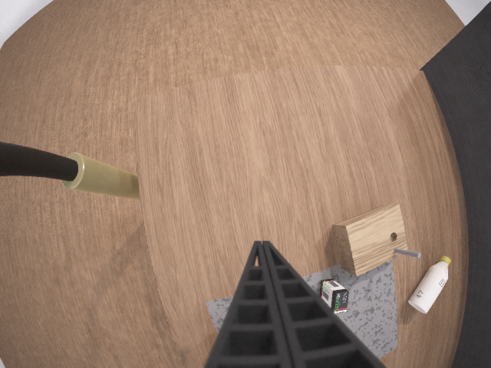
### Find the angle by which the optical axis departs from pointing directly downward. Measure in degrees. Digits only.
8

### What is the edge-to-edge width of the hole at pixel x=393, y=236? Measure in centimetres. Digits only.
2

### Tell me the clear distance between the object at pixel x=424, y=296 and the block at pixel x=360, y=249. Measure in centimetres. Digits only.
14

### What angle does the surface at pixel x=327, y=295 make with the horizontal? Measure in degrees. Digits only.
90

